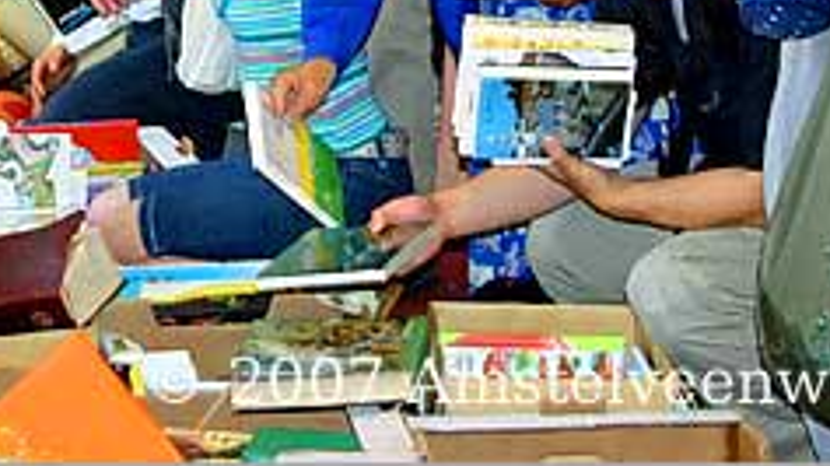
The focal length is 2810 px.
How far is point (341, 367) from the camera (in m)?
2.744
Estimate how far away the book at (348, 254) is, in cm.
307.2
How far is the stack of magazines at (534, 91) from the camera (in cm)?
296.1
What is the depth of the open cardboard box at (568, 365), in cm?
262.3
